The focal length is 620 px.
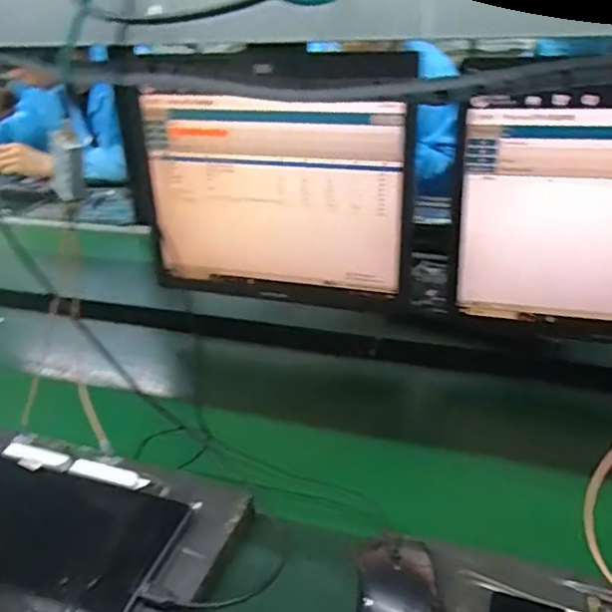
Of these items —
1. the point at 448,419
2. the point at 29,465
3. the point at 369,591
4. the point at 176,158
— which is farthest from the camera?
the point at 448,419

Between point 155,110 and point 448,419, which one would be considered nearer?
point 155,110

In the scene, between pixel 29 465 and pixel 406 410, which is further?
pixel 406 410

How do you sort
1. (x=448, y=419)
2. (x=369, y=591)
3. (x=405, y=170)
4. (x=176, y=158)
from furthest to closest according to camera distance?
(x=448, y=419), (x=176, y=158), (x=405, y=170), (x=369, y=591)

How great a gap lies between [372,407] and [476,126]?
1.533ft

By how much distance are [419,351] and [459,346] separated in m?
0.061

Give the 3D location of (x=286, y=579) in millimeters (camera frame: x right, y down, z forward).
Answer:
(-15, 215, 486)

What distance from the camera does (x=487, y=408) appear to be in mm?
884

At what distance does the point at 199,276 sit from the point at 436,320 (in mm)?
341

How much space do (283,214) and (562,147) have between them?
33.6cm

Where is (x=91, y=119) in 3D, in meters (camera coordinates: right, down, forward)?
(-0.575, -0.500, 1.656)

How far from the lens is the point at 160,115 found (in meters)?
0.770

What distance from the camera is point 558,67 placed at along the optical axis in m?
0.378

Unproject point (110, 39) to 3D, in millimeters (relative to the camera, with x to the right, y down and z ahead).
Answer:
(-128, -174, 404)

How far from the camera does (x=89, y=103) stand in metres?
1.636

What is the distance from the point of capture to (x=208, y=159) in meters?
0.794

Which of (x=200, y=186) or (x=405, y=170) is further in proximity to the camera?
(x=200, y=186)

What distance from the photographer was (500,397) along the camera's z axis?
0.875 m

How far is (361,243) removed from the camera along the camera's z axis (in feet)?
2.530

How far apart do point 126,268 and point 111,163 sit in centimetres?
48.5

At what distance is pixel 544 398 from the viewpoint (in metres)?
0.845

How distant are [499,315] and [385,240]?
6.50 inches

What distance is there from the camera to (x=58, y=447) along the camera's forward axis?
0.633 metres
